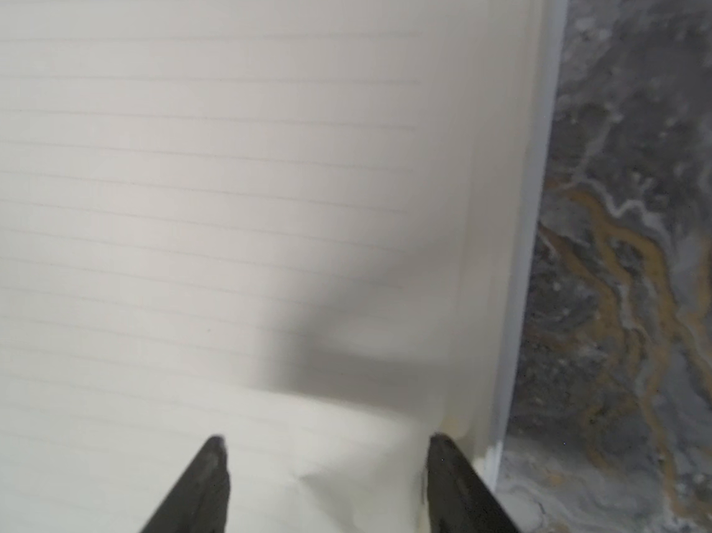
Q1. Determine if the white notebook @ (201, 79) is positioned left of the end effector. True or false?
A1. True.

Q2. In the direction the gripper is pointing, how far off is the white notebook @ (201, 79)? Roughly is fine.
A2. 0.03 metres.

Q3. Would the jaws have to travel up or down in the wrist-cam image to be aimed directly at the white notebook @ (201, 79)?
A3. Up.

